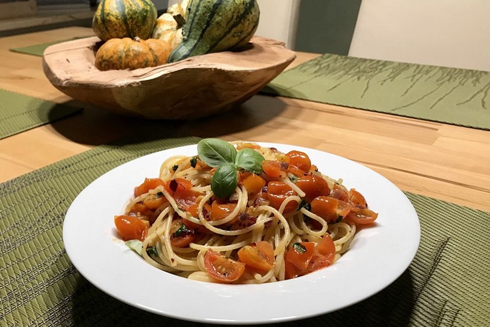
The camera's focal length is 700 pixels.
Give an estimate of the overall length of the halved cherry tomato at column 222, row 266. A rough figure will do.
0.03 metres.

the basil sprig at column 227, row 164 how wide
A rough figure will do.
0.05 metres.

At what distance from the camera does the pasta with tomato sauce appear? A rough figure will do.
0.56 metres.

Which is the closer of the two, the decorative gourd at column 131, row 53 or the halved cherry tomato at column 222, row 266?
The halved cherry tomato.

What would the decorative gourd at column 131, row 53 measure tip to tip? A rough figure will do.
0.09 metres.

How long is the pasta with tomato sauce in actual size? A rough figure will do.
0.21 metres.

